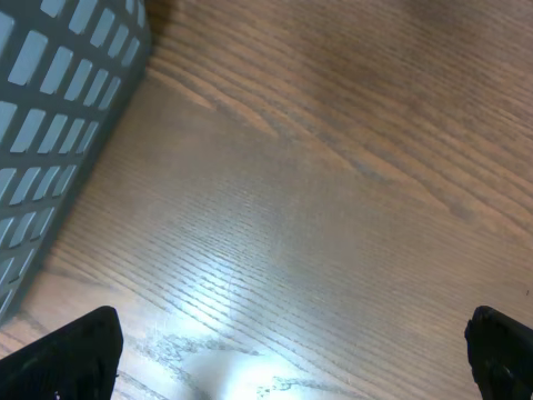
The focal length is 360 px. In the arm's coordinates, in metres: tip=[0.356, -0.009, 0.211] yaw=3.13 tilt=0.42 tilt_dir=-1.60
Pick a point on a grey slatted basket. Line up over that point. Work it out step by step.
Grey slatted basket: at (39, 60)
Spot straight below the gripper: (286, 231)
Offset right in the picture ≈ -0.123 m
Offset up in the picture ≈ 0.099 m
Picture right, in the arm's axes = (cos(yaw), sin(yaw)) = (cos(3.13), sin(3.13)) = (-1.000, 0.012)
Picture up, in the arm's axes = (-sin(yaw), cos(yaw)) = (-0.012, -1.000)
Move = offset right * picture right + offset up * picture up = -0.123 * (-1.000, 0.012) + 0.099 * (-0.012, -1.000) = (0.122, -0.100) m
Target = tip + move = (0.356, -0.009) + (0.122, -0.100) = (0.478, -0.109) m
Length of the move = sqrt(0.122^2 + (-0.100)^2) = 0.158 m
Lined up to begin with (within 0.02 m)? 0.158 >= 0.02, so no
